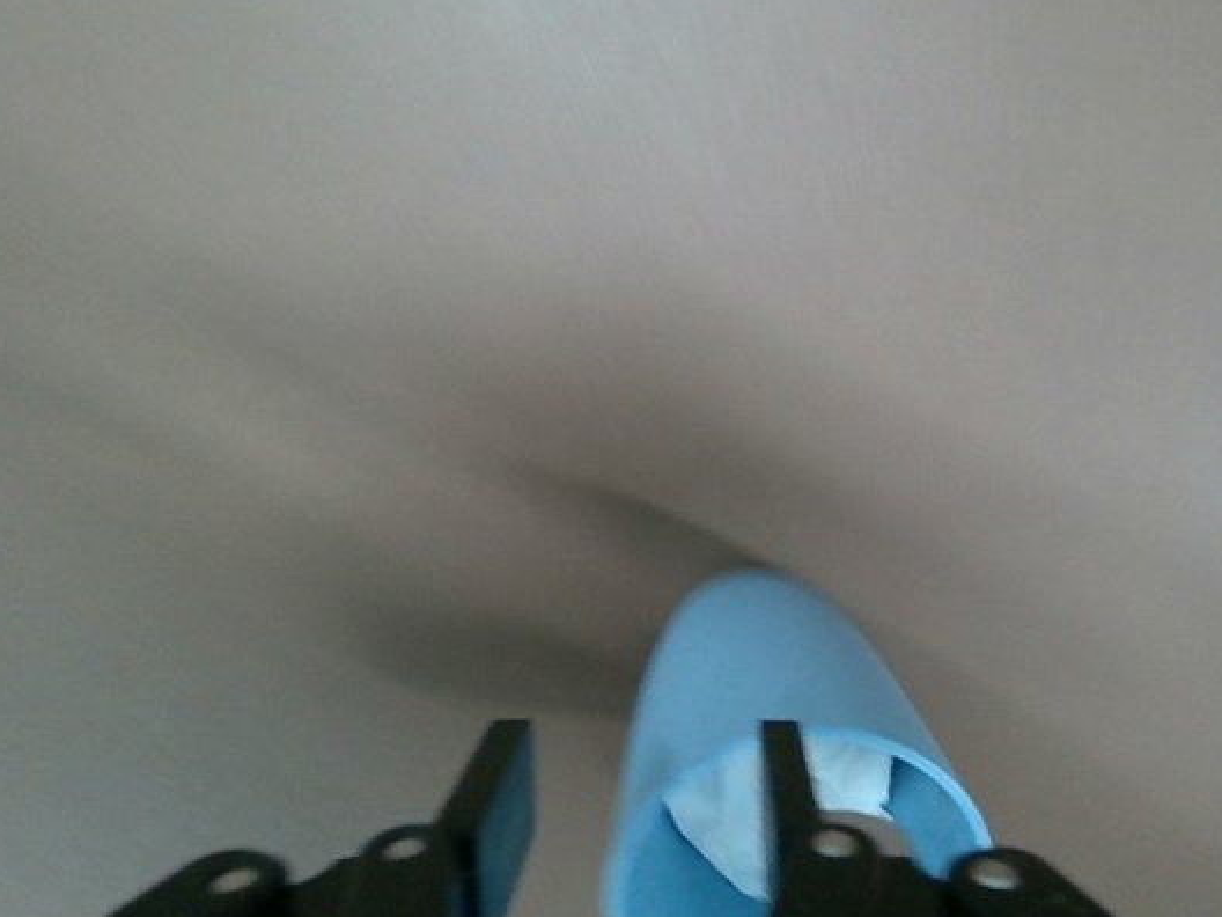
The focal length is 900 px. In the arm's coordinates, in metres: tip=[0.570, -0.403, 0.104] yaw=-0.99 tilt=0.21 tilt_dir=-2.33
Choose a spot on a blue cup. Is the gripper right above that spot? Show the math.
Blue cup: pixel (755, 651)
Going straight down, the gripper lands at: (645, 532)
Gap right in the image ≈ 0.026 m
Gap up in the image ≈ -0.004 m
Image right, in the arm's axes = (cos(yaw), sin(yaw)) = (cos(-0.99), sin(-0.99)) = (0.549, -0.836)
Image up, in the arm's axes = (-sin(yaw), cos(yaw)) = (0.836, 0.549)
Move = gap right * image right + gap up * image up = 0.026 * (0.549, -0.836) + (-0.004) * (0.836, 0.549) = (0.011, -0.024) m
New position = tip + move = (0.570, -0.403) + (0.011, -0.024) = (0.581, -0.427) m
Distance to move = sqrt(0.011^2 + (-0.024)^2) = 0.026 m
Lined up (within 0.02 m)? 0.026 >= 0.02, so no
